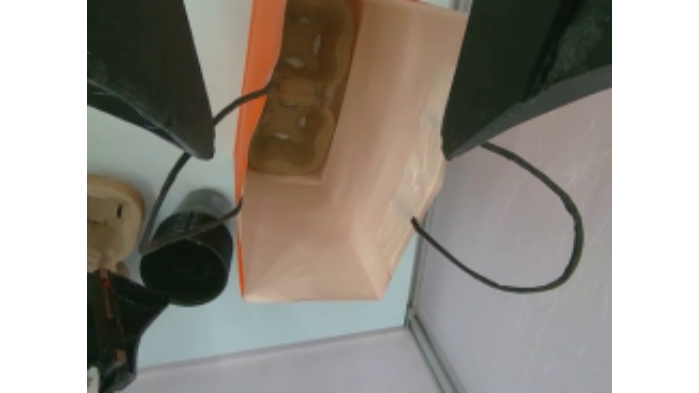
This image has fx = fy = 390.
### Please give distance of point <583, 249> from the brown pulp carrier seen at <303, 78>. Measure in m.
0.339

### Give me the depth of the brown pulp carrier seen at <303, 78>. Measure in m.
0.445

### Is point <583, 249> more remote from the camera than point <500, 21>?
yes

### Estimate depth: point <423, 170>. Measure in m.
0.296

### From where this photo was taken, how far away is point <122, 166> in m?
0.462

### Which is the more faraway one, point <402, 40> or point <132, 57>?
point <402, 40>

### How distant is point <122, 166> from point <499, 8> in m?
0.479

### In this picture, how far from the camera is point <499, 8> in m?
0.104

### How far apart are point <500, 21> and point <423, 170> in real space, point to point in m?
0.195

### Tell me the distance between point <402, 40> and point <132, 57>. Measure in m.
0.283

